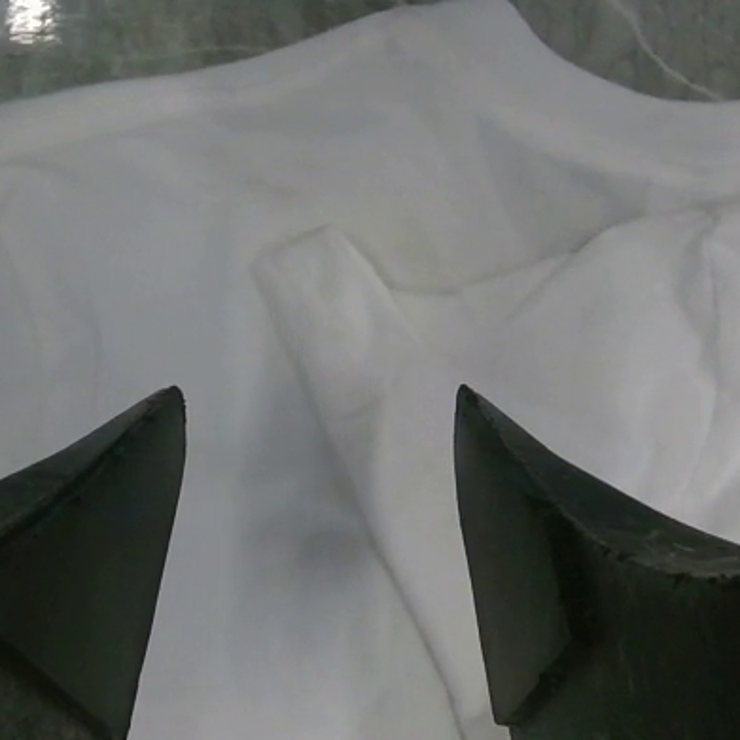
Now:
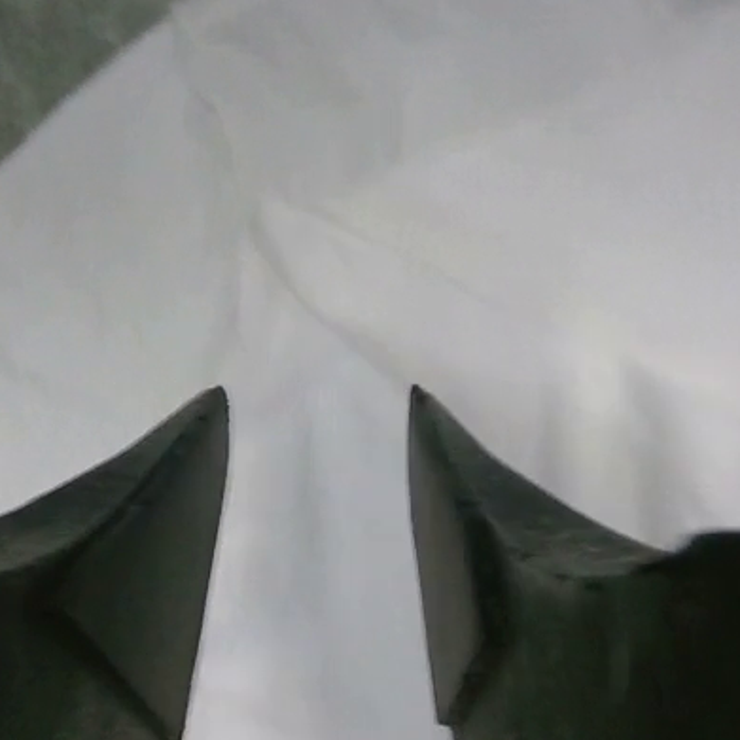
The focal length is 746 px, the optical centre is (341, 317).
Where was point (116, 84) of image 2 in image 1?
out of view
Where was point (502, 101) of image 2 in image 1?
[324, 260]
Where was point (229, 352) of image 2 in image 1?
hidden
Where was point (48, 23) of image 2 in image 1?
out of view
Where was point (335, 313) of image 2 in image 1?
hidden
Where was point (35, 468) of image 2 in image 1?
out of view
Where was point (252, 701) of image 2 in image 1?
out of view
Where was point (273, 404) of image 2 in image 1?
hidden
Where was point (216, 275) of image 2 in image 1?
[2, 412]
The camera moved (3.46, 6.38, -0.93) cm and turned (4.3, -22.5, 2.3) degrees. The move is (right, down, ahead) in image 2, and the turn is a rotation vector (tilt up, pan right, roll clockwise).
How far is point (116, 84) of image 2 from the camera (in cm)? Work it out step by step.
Match in image 1: out of view, so can't triangulate
Depth ≈ 25.9 cm
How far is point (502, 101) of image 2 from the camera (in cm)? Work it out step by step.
Match in image 1: (324, 260)
Lens distortion: small
Corrected for the turn = (324, 260) rotated by (-4.3, 22.5, -2.3) degrees = (629, 309)
Disparity in y = 309 - 101 = 208 px
Pixels from centre = 309 - 317 = -8 px
Depth = (focal length * move down - pixels from centre * move ahead) / disparity = (746 * 6.38 - (-8) * (-0.93)) / 208 = (4759.48 - 7.44) / 208 = 4752.04 / 208 = 22.8 cm
